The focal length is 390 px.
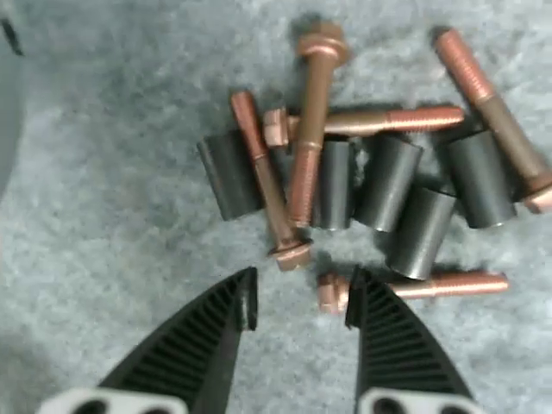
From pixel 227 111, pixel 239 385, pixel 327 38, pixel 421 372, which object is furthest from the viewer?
pixel 239 385

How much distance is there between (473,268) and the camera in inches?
6.21

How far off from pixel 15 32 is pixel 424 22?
0.565 feet

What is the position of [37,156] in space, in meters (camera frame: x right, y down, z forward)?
(-0.113, -0.023, 0.178)

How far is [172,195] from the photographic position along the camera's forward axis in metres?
0.172

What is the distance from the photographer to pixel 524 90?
0.476ft

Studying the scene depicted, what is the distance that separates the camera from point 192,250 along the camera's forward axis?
0.574ft

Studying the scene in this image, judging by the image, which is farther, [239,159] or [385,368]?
[239,159]

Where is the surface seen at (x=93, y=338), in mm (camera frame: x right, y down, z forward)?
(-93, 64, 190)

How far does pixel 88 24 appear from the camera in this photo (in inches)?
6.45

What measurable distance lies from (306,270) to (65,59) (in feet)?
0.454

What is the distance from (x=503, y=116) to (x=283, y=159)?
83mm

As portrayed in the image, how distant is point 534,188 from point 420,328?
0.080m

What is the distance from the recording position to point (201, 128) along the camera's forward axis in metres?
0.165

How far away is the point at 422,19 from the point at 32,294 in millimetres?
213

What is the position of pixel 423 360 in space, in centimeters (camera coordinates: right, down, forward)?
(3.0, 3.4, 8.6)

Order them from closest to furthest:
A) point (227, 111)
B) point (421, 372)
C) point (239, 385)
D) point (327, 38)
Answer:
point (421, 372) → point (327, 38) → point (227, 111) → point (239, 385)

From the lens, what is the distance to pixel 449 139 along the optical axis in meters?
0.151

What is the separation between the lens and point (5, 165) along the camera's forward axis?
18.1cm

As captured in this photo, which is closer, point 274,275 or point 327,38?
point 327,38

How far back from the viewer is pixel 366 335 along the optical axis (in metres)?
0.096

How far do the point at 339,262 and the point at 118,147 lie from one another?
109 mm
